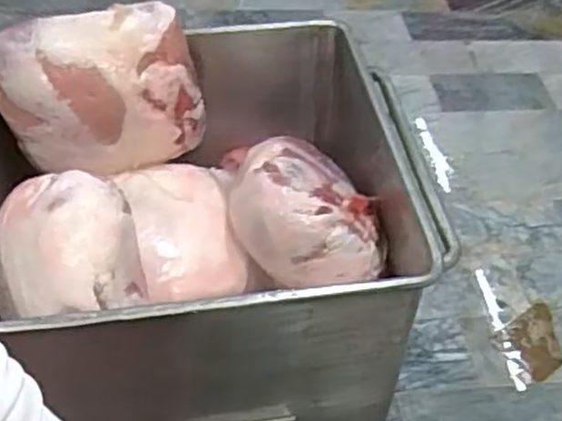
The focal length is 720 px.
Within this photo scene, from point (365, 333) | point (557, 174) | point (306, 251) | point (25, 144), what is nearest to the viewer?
point (365, 333)

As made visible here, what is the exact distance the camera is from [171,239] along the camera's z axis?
1211mm

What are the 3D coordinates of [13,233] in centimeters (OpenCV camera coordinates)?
(-38.0, 3.5, 103.0)

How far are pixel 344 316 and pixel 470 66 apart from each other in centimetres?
152.2

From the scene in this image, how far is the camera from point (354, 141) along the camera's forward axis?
143.8cm

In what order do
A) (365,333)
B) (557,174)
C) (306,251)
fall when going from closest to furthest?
(365,333) < (306,251) < (557,174)

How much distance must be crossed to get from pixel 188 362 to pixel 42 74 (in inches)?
20.39

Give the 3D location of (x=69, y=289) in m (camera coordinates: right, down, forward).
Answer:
(-0.292, 0.111, 0.991)

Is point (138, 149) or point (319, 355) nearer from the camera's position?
point (319, 355)

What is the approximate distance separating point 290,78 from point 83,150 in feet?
1.331

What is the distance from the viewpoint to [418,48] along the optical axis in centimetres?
241.2

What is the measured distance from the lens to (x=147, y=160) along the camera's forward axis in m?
1.294

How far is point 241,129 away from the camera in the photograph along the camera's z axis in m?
1.491

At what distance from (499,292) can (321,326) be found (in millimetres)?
921

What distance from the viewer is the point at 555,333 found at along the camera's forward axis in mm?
1658

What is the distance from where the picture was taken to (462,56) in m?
2.353

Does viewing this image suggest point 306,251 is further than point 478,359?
No

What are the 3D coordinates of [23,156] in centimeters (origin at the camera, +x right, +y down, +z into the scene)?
(-44.6, -9.0, 126.8)

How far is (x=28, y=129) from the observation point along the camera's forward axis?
1.226m

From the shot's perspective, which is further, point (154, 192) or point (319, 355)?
point (154, 192)

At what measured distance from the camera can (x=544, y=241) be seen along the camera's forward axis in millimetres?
1872

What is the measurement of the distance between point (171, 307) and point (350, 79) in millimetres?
616

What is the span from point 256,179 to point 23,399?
2.804 ft
